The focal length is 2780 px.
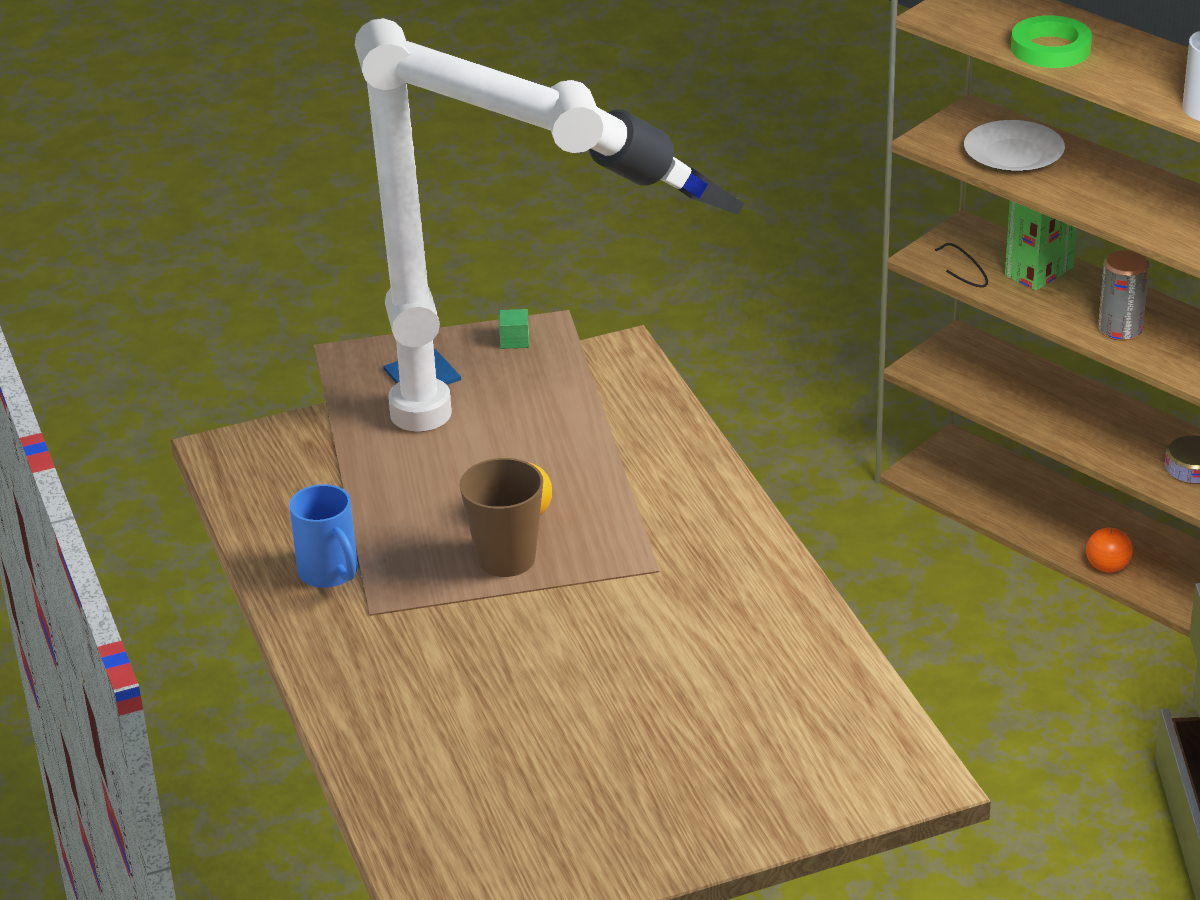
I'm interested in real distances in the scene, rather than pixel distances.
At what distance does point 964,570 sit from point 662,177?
1.570 meters

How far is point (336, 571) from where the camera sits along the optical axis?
297.2cm

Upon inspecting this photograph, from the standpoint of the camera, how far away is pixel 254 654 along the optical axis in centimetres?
429.9

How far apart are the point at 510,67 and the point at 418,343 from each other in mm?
2737

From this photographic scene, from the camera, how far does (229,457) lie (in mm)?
3180

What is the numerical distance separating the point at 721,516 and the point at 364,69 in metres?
0.624

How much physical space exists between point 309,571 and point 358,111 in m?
2.810

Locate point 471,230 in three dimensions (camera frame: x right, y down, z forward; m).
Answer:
(-0.244, -0.417, 5.276)

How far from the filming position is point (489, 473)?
9.803 ft

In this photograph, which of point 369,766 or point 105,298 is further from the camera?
point 105,298

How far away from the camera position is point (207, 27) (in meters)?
5.974

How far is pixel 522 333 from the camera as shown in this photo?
332.2 centimetres

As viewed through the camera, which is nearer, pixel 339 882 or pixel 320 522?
pixel 320 522

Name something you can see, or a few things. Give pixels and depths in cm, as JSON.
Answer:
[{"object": "block", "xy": [514, 328], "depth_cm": 331.8}]

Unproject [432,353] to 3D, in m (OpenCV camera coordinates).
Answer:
(-0.191, -0.110, 3.170)

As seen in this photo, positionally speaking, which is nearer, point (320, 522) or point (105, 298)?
point (320, 522)

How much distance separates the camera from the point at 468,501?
2.929 m

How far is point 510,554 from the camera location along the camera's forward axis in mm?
2962
